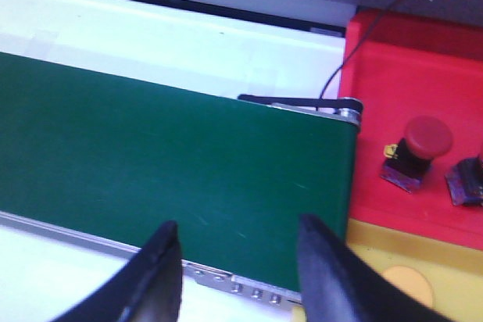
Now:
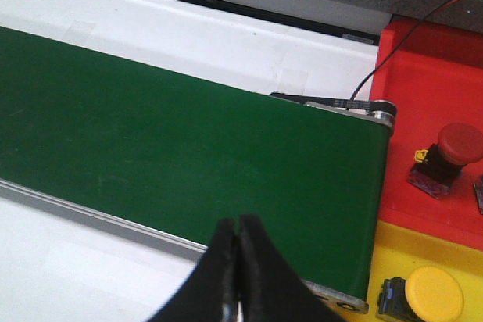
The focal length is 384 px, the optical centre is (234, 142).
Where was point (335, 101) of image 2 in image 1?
[302, 101]
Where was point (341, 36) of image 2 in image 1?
[310, 30]
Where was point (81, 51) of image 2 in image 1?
[39, 65]
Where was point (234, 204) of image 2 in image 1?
[202, 215]
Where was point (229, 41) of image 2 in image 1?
[196, 42]
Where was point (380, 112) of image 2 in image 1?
[346, 110]
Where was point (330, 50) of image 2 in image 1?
[298, 45]
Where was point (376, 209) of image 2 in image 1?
[344, 210]
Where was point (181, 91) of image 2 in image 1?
[144, 101]
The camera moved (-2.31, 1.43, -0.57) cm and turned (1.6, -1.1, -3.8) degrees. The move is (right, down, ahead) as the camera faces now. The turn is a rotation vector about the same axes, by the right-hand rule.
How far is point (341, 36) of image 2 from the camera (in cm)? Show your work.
Same point in image 1: (310, 30)
Lens distortion: small
With the camera's turn undone = (310, 30) rotated by (-1.6, 1.1, 3.8) degrees = (324, 47)
Disparity in x = 324 - 341 = -17 px
Pixels from centre = 324 - 234 = 90 px
Depth = (focal length * move right - pixels from centre * move ahead) / disparity = (384 * (-2.31) - 90 * (-0.57)) / (-17) = (-887.04 - (-51.3)) / (-17) = -835.74 / (-17) = 49.2 cm
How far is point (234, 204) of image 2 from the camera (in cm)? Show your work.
Same point in image 1: (202, 215)
Lens distortion: small
With the camera's turn undone = (202, 215) rotated by (-1.6, 1.1, 3.8) degrees = (204, 224)
Disparity in x = 204 - 234 = -30 px
Pixels from centre = 204 - 234 = -30 px
Depth = (focal length * move right - pixels from centre * move ahead) / disparity = (384 * (-2.31) - (-30) * (-0.57)) / (-30) = (-887.04 - 17.1) / (-30) = -904.14 / (-30) = 30.1 cm
